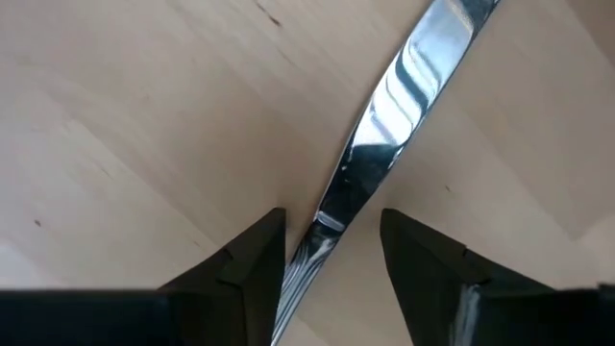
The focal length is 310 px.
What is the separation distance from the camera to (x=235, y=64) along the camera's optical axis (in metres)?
0.087

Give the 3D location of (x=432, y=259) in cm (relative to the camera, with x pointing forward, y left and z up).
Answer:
(7.0, -2.8, -2.0)

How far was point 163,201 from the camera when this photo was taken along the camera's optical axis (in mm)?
94

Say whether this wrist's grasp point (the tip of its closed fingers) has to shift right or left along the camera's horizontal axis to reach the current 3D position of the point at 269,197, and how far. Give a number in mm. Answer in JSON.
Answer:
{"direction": "left", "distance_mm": 22}

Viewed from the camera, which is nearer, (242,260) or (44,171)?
(242,260)

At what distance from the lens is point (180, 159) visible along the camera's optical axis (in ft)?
0.301

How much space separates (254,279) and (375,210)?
0.050 m

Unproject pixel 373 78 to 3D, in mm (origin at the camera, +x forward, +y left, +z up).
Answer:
(91, -20, 27)

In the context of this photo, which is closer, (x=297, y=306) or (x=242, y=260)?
(x=242, y=260)

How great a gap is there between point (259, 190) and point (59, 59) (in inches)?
2.55

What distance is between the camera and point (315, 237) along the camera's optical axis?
10.1 centimetres

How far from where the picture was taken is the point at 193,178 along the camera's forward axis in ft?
0.306

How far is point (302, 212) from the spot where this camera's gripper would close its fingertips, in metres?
0.017

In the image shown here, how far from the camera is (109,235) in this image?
95 mm

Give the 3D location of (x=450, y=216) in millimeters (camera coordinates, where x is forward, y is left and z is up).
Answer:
(104, -48, -15)

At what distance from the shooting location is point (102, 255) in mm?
96

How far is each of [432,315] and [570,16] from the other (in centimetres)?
9.6

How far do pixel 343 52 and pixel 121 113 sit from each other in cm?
6.5

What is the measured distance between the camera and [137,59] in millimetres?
85

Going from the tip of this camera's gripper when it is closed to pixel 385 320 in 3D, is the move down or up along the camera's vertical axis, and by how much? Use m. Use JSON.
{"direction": "down", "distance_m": 0.035}

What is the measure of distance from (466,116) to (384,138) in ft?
0.088

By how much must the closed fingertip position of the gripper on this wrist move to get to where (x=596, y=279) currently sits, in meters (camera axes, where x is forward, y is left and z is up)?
(0.006, -0.097, -0.022)

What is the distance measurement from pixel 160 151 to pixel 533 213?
0.406ft

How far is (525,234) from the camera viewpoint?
0.354ft
